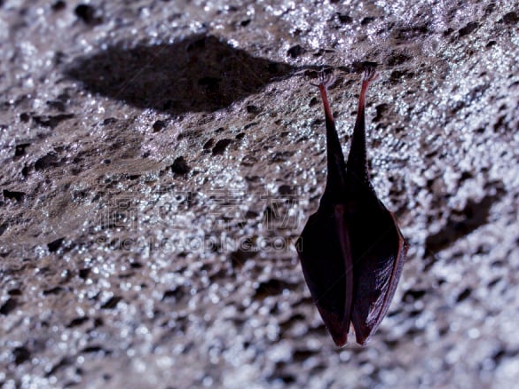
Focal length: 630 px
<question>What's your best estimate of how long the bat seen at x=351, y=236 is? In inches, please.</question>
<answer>At full length, the bat seen at x=351, y=236 measures close to 2.9 in.</answer>
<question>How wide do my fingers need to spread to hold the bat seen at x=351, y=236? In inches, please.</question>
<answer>The breadth of the bat seen at x=351, y=236 is about 1.1 in.</answer>
